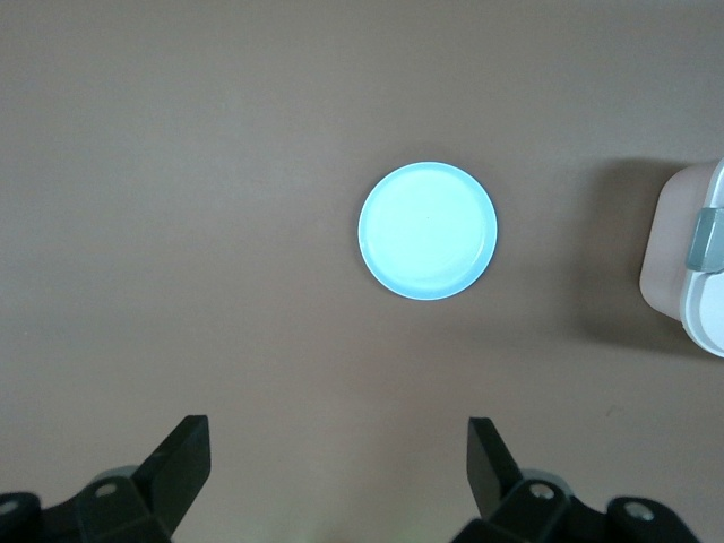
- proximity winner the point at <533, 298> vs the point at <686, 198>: The point at <686, 198>
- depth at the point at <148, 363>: 26 in
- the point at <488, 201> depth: 23 in
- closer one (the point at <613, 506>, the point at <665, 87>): The point at <613, 506>
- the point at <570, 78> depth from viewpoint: 22 in
